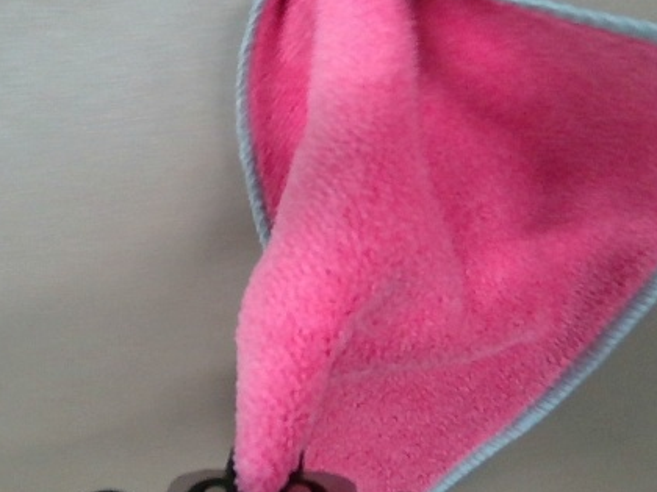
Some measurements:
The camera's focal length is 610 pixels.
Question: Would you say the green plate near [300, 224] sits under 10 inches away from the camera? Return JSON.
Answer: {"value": null}

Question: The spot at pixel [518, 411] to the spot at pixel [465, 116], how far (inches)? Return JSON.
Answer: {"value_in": 3.9}

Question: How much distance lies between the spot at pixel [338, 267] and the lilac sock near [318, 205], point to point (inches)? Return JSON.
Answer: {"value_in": null}

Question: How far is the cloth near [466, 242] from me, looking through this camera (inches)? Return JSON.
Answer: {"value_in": 7.5}

